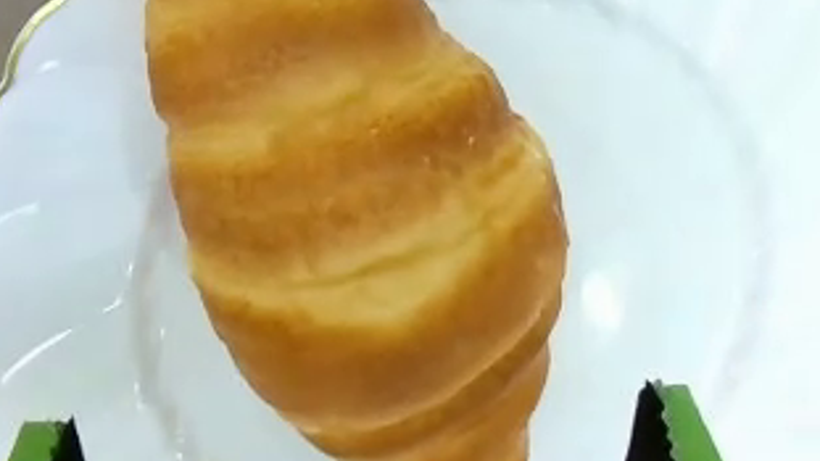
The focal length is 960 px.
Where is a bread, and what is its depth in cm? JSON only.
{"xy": [367, 196], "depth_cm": 15.5}
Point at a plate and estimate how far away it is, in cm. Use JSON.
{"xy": [694, 64], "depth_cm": 19.3}
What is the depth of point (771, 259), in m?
0.208
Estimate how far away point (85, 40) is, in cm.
17.9
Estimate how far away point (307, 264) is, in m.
0.156
